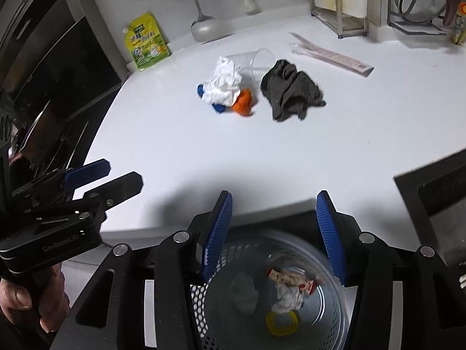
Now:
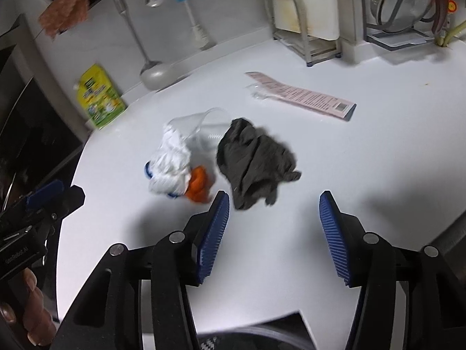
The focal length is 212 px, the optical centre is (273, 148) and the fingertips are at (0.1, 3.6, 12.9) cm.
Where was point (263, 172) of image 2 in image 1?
[300, 91]
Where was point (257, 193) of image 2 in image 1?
[292, 108]
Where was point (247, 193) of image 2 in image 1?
[285, 105]
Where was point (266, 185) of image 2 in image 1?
[300, 103]
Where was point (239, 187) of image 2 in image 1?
[280, 100]
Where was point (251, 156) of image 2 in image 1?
[292, 81]
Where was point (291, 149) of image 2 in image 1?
[320, 88]
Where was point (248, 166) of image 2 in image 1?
[289, 87]
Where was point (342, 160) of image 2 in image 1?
[358, 100]
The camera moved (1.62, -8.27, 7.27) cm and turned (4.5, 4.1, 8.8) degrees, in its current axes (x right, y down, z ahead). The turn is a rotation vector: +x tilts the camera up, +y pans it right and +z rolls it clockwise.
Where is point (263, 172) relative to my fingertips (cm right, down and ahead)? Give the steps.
Match in image 1: (300, 91)
Lens distortion: small
Without the rotation = (300, 91) rotated by (-4.5, -4.1, -8.8) degrees = (277, 106)
Parallax in y = 106 − 172 = -66 px
Pixels from centre = 106 − 148 = -42 px
Depth = (focal length × move down − pixels from centre × move ahead) ÷ parallax = (212 × (-8.27) − (-42) × 7.27) ÷ (-66) = (-1753.24 − (-305.34)) ÷ (-66) = -1447.9 ÷ (-66) = 21.9 cm
Right of the camera = (x − centre x) × depth ÷ focal length = (263 − 273) × 21.9 ÷ 212 = -1.0 cm
Down from the camera = (y − centre y) × depth ÷ focal length = (172 − 148) × 21.9 ÷ 212 = 2.5 cm
Offset = (right, down, depth) − fingertips = (-1.0, 2.5, 21.9) − (0.1, 3.6, 12.9) = (-1.1, -1.1, 9.0) cm
Between the fingers? no
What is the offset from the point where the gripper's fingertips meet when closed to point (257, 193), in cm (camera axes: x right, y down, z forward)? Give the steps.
Match in image 1: (292, 108)
Lens distortion: small
Without the rotation = (292, 108) rotated by (-4.5, -4.1, -8.8) degrees = (272, 124)
Parallax in y = 124 − 193 = -69 px
Pixels from centre = 124 − 148 = -24 px
Depth = (focal length × move down − pixels from centre × move ahead) ÷ parallax = (212 × (-8.27) − (-24) × 7.27) ÷ (-69) = (-1753.24 − (-174.48)) ÷ (-69) = -1578.76 ÷ (-69) = 22.9 cm
Right of the camera ≈ -1.8 cm
Down from the camera ≈ 5.0 cm
Offset = (right, down, depth) − fingertips = (-1.8, 5.0, 22.9) − (0.1, 3.6, 12.9) = (-1.9, 1.4, 10.0) cm
Between the fingers? no
